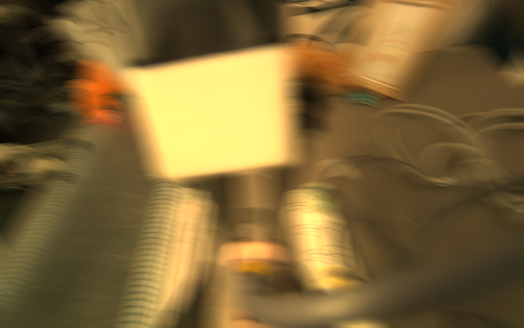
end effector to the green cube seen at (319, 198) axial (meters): 0.192
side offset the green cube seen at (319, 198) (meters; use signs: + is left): -0.111
